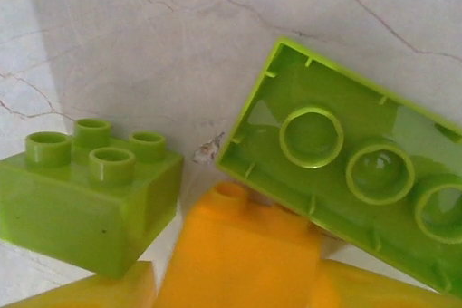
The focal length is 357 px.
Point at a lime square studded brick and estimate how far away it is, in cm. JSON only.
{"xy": [90, 198], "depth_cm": 7.0}
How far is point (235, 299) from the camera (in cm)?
7.6
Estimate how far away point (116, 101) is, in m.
0.10
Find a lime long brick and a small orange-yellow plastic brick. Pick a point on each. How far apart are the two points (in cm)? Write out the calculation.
Lime long brick: at (375, 188), depth: about 7.5 cm
Small orange-yellow plastic brick: at (234, 262), depth: about 8.0 cm
Difference in the image plane: about 3.4 cm
Depth difference = 8.0 - 7.5 = 0.5 cm
Total distance = sqrt(difference in the image plane^2 + depth difference^2) = sqrt(3.4^2 + 0.5^2) = 3.4 cm
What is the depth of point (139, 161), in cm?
8.9
